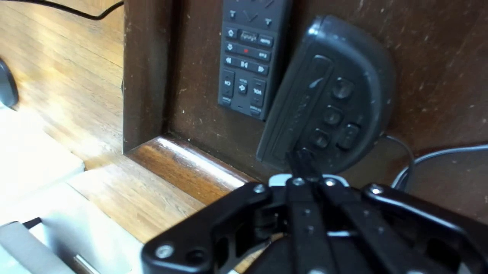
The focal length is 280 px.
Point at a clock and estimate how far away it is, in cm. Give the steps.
Location: (328, 100)
Endpoints: (281, 82), (386, 125)
Apparent size = sqrt((386 - 281)**2 + (125 - 82)**2) = 113 px
Physical size ~ 6.3 cm
Depth = focal length * physical size / apparent size = 280 * 6.3 / 113 = 15.6 cm
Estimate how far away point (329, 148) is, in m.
0.16
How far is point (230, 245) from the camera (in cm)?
10.4
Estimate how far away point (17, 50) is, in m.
0.43
